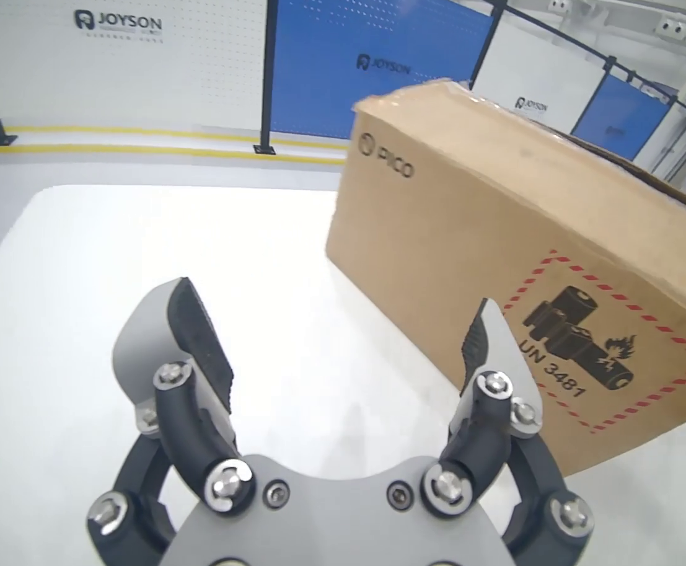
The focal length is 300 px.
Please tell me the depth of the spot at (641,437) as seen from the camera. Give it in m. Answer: About 0.162 m.
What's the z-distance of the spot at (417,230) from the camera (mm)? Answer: About 240 mm.
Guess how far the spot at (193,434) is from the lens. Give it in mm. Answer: About 67 mm.
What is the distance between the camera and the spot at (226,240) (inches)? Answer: About 13.3 in.
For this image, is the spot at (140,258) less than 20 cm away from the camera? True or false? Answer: False.
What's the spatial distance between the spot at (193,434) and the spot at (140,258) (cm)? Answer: About 28.7 cm.
